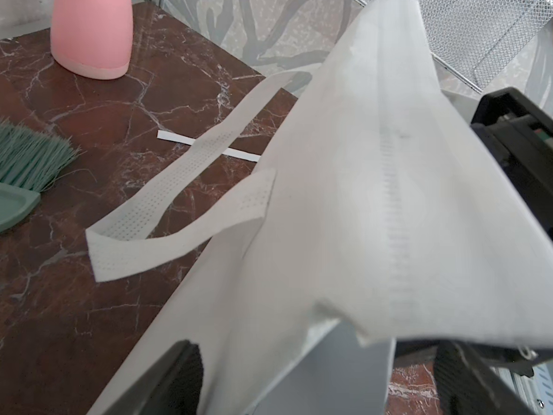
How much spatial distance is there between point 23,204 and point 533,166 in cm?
35.3

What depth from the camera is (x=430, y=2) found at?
0.511 m

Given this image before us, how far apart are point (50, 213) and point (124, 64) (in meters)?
0.224

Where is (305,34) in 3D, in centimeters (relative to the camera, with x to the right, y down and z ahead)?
(6.0, -33.4, 62.1)

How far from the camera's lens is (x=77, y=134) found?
0.361 m

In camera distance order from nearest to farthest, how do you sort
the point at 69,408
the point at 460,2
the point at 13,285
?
the point at 69,408, the point at 13,285, the point at 460,2

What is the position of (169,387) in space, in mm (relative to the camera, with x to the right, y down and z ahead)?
(-25, 40, 84)

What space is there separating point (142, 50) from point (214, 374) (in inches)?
20.59

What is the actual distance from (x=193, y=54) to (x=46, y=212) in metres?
0.364

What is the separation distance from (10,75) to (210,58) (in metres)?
0.292

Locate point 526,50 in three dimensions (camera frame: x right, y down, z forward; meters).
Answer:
(0.475, -0.279, 0.519)

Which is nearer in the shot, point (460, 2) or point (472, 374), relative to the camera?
point (472, 374)

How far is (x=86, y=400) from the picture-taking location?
241mm

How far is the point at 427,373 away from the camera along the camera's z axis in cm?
36.2

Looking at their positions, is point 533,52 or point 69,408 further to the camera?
point 533,52

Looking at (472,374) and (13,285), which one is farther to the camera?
(13,285)

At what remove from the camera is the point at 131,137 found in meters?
0.391

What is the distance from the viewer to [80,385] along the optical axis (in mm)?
244

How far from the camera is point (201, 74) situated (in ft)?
1.742

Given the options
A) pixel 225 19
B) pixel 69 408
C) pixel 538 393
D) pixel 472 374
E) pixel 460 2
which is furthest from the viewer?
pixel 225 19

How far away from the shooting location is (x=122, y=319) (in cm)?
27.7

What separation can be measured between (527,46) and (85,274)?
2.439 feet

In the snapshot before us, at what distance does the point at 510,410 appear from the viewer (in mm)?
62
